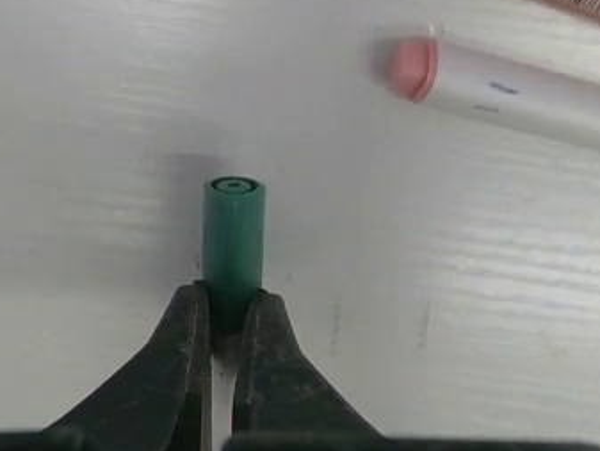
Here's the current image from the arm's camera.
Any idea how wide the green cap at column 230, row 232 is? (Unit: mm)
Roughly 12mm
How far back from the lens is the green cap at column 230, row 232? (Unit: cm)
Roughly 13.6cm
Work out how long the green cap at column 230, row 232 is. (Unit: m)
Roughly 0.031m
